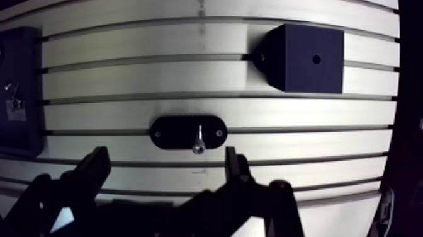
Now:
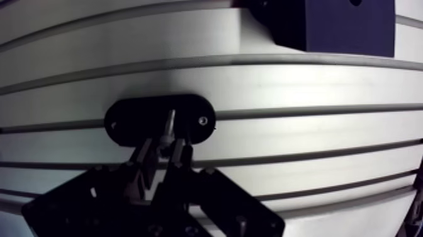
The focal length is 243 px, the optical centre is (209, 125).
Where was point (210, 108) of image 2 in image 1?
[224, 125]
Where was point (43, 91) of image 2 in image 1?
[99, 106]
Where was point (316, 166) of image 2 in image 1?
[297, 169]
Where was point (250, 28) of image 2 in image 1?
[253, 73]
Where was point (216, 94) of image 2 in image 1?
[228, 116]
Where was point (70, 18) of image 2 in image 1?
[128, 55]
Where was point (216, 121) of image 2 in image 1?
[228, 134]
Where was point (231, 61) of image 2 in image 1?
[240, 95]
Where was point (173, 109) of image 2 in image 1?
[200, 125]
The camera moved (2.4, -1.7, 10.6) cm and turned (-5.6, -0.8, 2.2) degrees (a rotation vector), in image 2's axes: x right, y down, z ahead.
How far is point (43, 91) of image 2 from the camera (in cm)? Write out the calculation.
In image 1: (99, 106)
Lens distortion: too large to triangulate
Estimated depth ≈ 20.9 cm
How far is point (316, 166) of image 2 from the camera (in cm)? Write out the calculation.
In image 1: (297, 169)
Lens distortion: too large to triangulate
Estimated depth ≈ 24.2 cm
